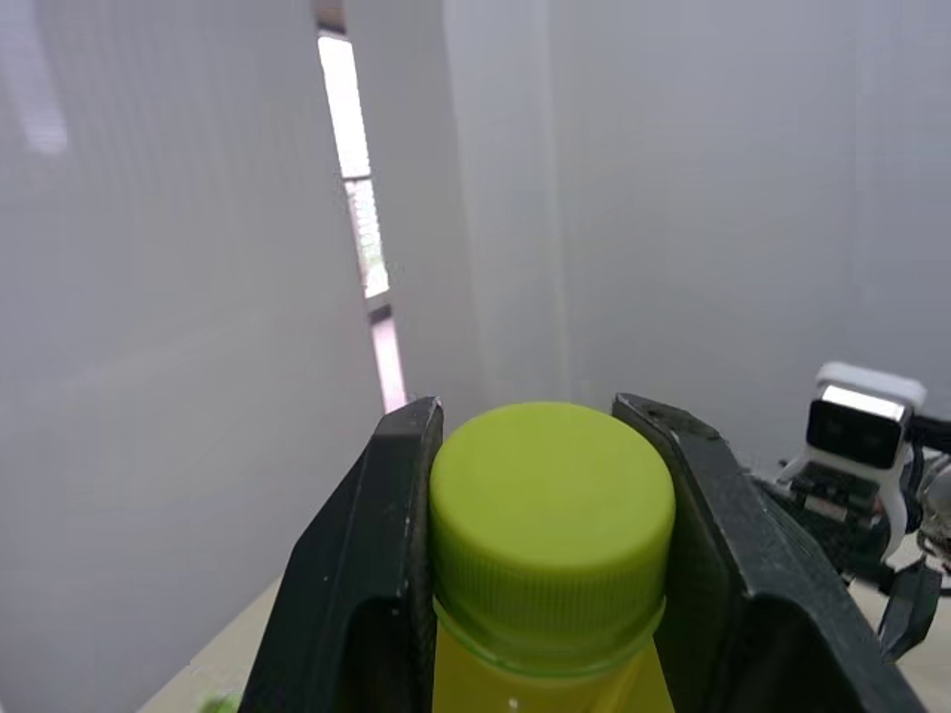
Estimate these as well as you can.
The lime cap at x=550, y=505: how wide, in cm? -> 3
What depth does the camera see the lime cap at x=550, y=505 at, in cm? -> 7
